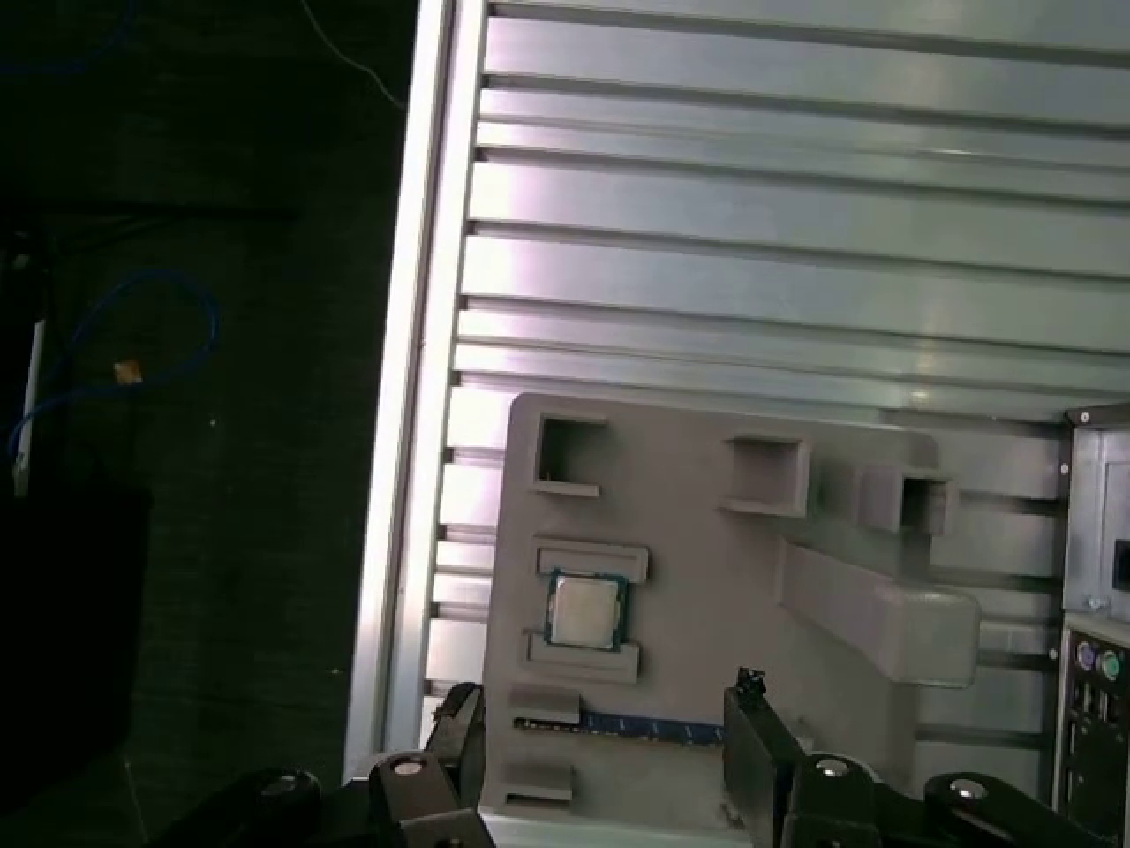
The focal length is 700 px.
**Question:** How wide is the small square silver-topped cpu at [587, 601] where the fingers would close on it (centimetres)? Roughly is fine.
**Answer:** It measures about 4 centimetres.

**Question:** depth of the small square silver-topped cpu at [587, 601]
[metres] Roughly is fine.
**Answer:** I'd estimate 0.34 metres.

